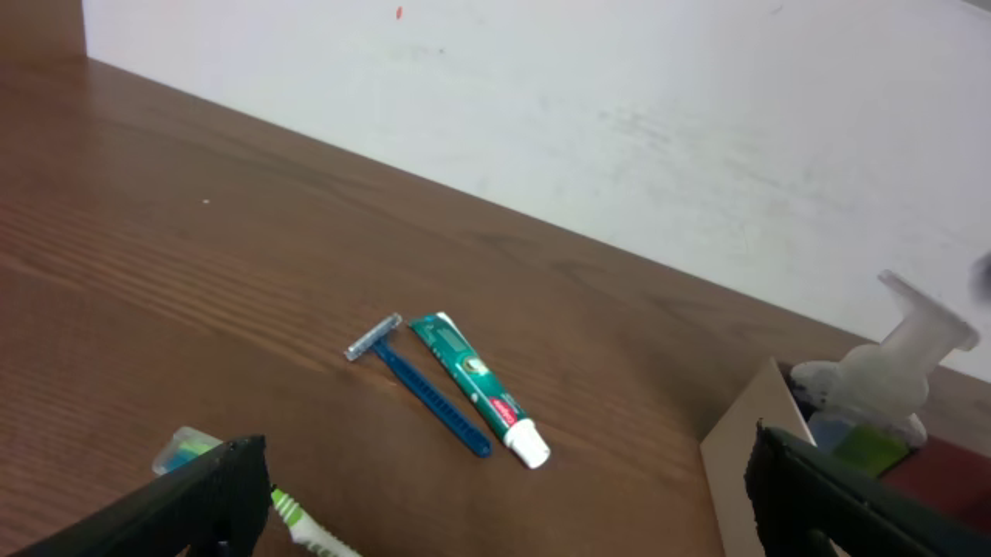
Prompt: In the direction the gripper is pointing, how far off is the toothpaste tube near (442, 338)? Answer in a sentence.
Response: The forward offset of the toothpaste tube near (442, 338) from the gripper's fingertips along the gripper's axis is 23.5 cm.

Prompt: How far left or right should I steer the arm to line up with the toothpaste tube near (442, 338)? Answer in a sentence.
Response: The arm's lateral step to align the jaws with the toothpaste tube near (442, 338) is 4.2 cm left.

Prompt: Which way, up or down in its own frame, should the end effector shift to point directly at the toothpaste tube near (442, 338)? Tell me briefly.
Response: You'd move down.

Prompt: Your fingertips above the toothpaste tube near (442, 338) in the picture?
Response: No.

